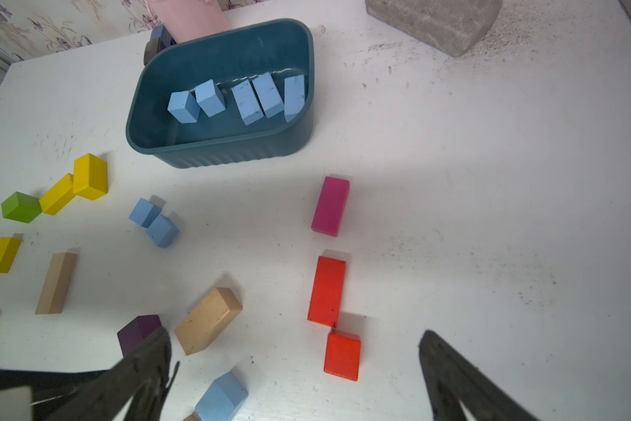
Query: Trimming the image upward from its lower edge, which of the magenta block at pixel (328,215) or the blue cube at pixel (209,95) is the first to be trimmed off?
Result: the magenta block
Query: To come at the blue cube at pixel (209,95) from its side facing away from the gripper, should you approach it from its right or left, in the camera's view?
Result: left
Query: Would a left-to-right scan of this photo reach the magenta block at pixel (328,215) before the blue cube at pixel (209,95)?
Result: no
Query: Once the picture is rotated 180 degrees, which would have the larger top-origin y pixel value, the blue cube at pixel (209,95) or the magenta block at pixel (328,215)?
Result: the blue cube
